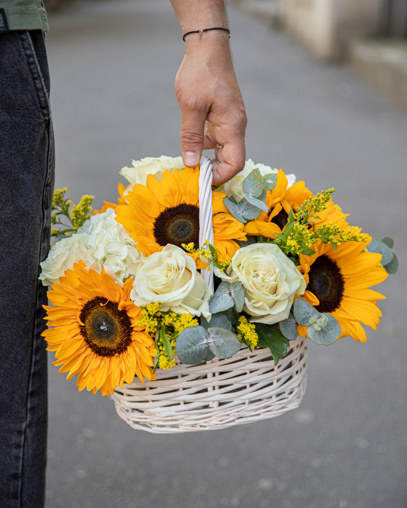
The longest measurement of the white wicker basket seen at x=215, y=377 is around 14 inches.
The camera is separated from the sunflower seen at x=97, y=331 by 42 inches.
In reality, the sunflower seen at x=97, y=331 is 6 inches wide.
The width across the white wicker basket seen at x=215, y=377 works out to 10 inches.
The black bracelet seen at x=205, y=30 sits 43 inches from the camera.
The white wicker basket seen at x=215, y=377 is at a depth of 43 inches.
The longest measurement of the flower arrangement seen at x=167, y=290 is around 18 inches.
